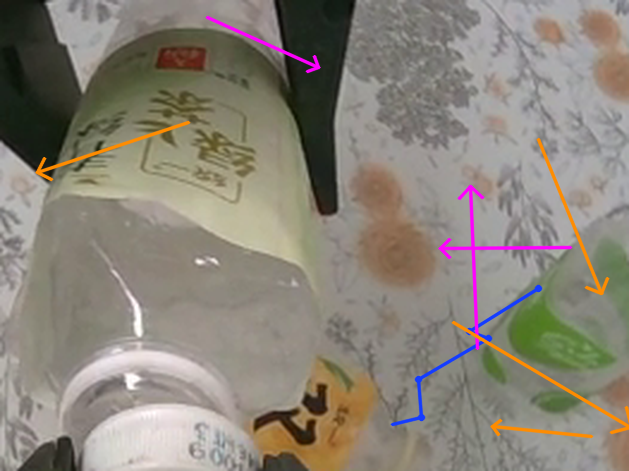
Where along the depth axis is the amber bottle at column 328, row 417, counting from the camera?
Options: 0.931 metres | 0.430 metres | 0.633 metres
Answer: 0.430 metres
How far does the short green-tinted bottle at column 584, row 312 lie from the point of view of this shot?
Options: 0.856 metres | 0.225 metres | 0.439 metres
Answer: 0.439 metres
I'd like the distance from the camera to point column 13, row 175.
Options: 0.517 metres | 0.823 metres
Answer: 0.517 metres
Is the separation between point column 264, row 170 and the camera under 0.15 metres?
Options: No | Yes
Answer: No
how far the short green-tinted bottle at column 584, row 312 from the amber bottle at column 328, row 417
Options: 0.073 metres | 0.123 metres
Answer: 0.123 metres
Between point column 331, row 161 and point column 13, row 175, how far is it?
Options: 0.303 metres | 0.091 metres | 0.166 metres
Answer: 0.303 metres
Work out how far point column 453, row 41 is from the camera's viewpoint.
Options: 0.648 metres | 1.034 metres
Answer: 0.648 metres
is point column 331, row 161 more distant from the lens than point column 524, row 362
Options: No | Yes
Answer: No
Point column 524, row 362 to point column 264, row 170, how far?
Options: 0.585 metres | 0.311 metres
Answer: 0.311 metres
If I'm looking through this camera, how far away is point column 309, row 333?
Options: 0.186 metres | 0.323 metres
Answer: 0.186 metres
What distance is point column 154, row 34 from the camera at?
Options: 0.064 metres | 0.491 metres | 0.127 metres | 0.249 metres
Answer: 0.249 metres
